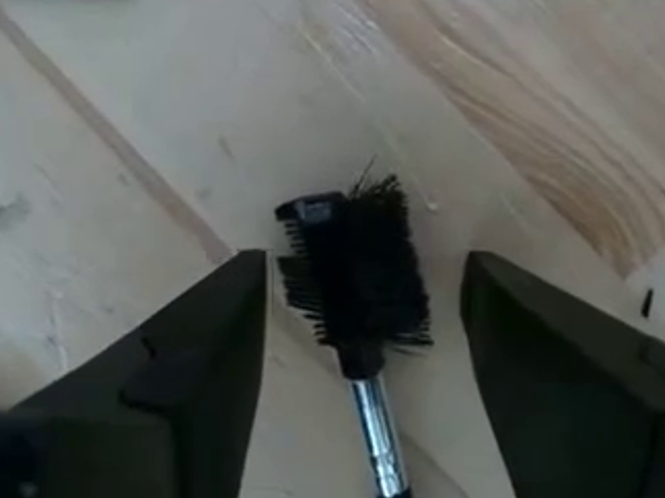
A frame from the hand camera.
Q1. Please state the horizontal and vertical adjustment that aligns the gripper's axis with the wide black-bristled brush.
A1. 0.004 meters left / 0.008 meters up.

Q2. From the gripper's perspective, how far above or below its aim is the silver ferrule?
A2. 0.009 meters down.

